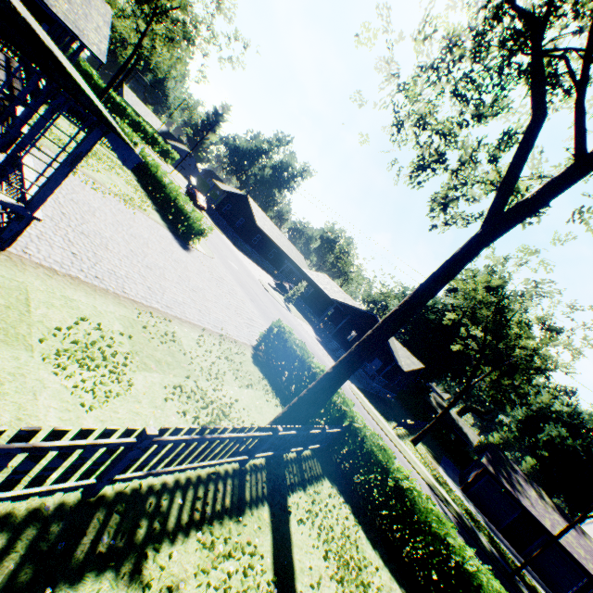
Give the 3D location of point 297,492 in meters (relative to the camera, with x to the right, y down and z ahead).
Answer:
(0.04, 5.17, 7.82)

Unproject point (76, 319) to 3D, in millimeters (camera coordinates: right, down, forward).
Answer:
(-4778, 493, 6438)

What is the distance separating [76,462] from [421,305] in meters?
7.82

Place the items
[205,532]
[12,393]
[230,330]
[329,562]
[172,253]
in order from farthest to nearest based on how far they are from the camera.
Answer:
1. [172,253]
2. [230,330]
3. [329,562]
4. [205,532]
5. [12,393]

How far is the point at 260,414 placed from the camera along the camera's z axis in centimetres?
955

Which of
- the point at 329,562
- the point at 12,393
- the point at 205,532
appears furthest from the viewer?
the point at 329,562

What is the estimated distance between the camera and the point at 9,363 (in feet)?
15.0

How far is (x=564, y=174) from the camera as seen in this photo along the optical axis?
7.01 m

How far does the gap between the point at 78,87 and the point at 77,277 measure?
444cm

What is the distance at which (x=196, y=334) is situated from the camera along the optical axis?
10.5 m

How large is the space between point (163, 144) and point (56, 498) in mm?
71326

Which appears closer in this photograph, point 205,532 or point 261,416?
point 205,532

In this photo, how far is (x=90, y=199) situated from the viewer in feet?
41.3

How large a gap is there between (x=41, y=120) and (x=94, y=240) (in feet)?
11.4

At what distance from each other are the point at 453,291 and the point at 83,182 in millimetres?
56538

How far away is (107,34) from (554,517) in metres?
47.9

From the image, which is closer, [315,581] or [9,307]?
[9,307]

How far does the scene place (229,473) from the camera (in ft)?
21.0

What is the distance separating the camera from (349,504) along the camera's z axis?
31.2 feet

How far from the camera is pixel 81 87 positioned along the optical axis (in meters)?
5.08

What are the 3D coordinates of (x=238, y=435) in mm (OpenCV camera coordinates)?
(-1115, 2686, 5711)

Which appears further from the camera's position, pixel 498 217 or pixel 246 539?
pixel 498 217

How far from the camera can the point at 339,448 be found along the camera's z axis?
1085cm
